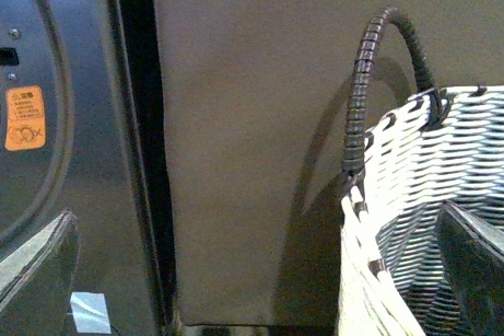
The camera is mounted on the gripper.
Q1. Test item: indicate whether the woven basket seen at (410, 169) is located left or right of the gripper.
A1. Right

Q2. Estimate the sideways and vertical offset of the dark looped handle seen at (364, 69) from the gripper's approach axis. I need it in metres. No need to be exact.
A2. 0.08 metres to the right, 0.03 metres down

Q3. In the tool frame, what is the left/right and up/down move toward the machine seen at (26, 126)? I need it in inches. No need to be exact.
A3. 7 inches to the left, 5 inches down

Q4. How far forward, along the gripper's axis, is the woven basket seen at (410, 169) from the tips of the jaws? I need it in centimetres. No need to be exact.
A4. 23 centimetres

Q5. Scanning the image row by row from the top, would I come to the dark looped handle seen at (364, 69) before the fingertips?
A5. Yes

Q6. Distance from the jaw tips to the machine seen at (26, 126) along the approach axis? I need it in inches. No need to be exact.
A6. 10 inches

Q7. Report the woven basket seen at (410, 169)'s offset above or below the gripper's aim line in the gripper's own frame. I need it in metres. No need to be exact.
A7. 0.16 metres down

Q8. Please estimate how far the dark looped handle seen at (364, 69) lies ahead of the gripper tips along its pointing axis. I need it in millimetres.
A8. 153 millimetres

